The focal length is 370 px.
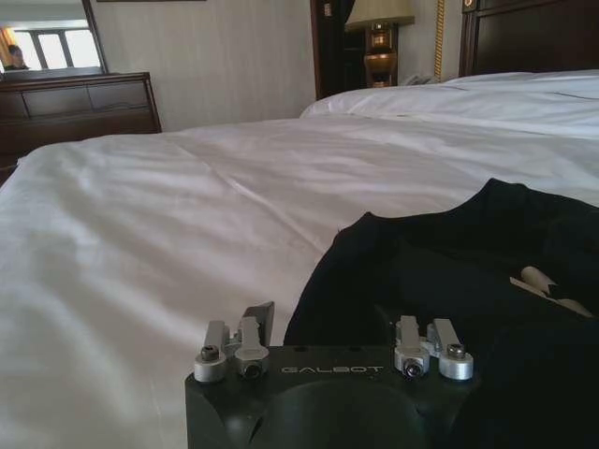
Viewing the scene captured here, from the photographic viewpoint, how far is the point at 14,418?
183 mm

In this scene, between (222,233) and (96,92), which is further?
(96,92)

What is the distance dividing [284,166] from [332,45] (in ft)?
10.399

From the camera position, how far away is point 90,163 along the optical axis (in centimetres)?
83.8

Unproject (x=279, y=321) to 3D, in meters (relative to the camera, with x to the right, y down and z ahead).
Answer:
(-0.015, 0.062, 0.251)

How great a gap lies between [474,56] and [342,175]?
6.230ft

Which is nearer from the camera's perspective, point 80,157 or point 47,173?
point 47,173

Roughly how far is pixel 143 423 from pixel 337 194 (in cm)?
36.4

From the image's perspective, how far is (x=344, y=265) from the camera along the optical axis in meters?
0.210

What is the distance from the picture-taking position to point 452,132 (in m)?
0.813

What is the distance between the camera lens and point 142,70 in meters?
2.890

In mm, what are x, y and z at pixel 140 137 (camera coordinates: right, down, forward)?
(-494, -285, 1129)

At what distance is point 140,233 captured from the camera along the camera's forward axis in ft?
1.348

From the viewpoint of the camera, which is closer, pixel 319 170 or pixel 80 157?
pixel 319 170

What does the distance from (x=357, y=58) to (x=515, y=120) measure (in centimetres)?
296.9

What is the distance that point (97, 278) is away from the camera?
0.316 meters

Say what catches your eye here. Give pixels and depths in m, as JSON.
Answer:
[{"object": "black cloth", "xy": [468, 271], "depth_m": 0.195}]

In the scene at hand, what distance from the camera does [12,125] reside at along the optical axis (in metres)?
2.237
